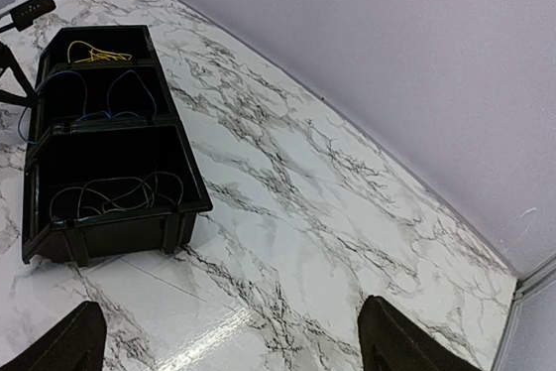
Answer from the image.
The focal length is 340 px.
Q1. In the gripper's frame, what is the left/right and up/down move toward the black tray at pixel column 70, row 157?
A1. left 16.9 centimetres; down 6.8 centimetres

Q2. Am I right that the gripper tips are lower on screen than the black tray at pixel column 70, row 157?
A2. yes

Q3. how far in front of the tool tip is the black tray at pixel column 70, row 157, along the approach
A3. 23.8 centimetres

